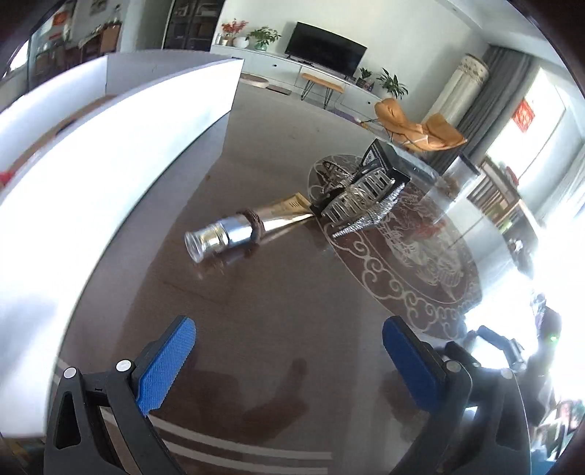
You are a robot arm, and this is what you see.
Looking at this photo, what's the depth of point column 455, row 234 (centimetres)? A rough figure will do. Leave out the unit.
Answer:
34
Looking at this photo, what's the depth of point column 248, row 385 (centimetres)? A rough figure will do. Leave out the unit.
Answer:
12
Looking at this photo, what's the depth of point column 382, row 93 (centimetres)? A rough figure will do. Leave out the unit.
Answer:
207
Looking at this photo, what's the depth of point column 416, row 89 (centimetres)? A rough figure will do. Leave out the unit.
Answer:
190
